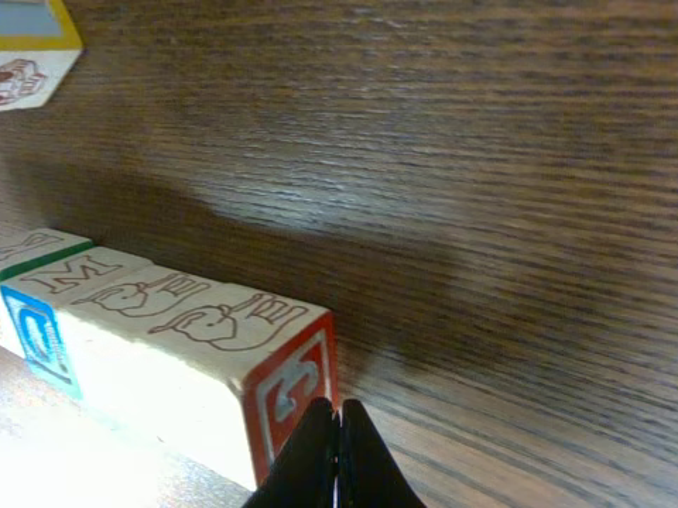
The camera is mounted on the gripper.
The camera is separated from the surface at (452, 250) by 3.2 inches.
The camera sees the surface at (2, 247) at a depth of 5.6 inches.
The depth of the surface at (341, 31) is 3.1 inches.
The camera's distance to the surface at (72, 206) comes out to 5.8 inches.
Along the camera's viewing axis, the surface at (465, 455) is 3.8 inches out.
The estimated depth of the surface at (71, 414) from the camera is 8.6 inches.
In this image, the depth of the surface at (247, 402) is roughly 3.2 inches.
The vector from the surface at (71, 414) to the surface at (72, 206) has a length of 4.9 inches.
